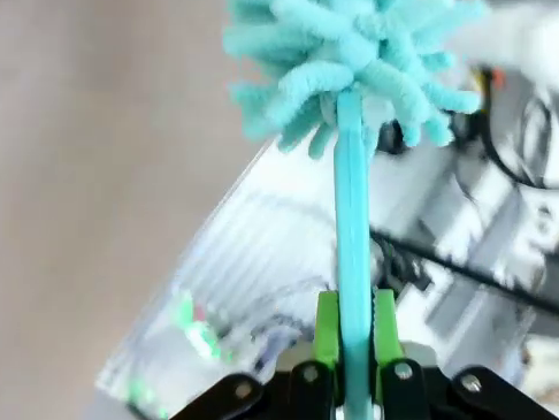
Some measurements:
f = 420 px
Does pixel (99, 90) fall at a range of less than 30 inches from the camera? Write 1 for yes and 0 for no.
1
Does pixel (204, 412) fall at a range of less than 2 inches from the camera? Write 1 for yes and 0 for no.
0
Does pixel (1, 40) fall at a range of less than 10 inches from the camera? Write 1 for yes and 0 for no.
0
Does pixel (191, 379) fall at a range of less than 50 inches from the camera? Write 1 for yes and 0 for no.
1
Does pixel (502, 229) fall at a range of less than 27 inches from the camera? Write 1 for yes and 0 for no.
0
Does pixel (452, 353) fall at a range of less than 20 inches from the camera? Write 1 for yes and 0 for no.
0
